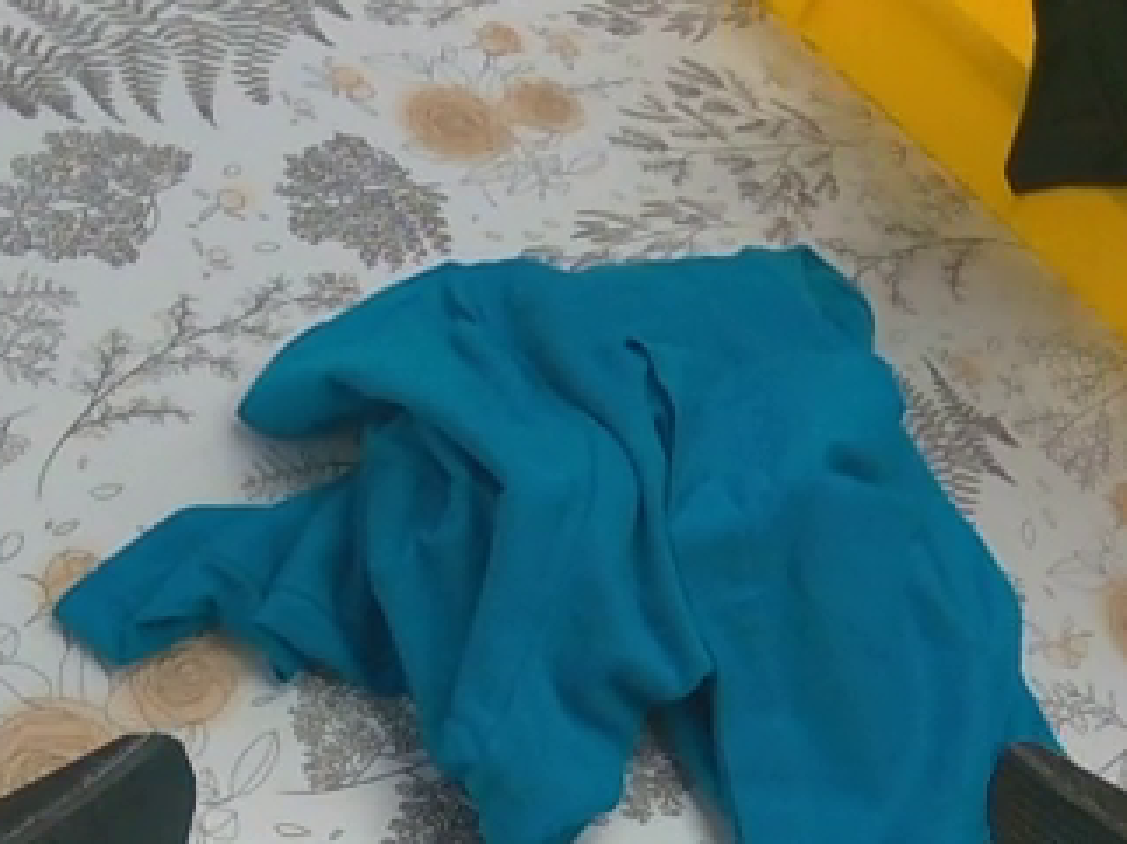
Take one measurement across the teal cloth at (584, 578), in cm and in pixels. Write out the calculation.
Physical size ≈ 26.9 cm
Opposite edges: (64, 599), (990, 563)
Apparent size = √((990 - 64)² + (599 - 563)²) = 927 px
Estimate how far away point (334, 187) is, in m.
0.469
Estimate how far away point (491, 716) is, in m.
0.331
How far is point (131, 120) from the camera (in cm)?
45.6
